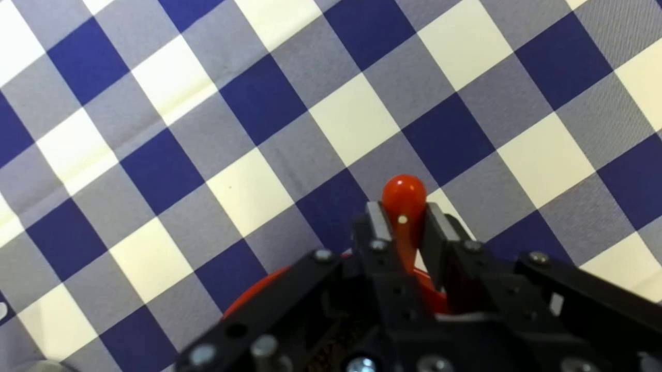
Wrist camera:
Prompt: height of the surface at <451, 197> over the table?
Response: Approximately 0 centimetres

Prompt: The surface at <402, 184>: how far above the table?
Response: Approximately 7 centimetres

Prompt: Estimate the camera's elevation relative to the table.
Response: Approximately 24 centimetres

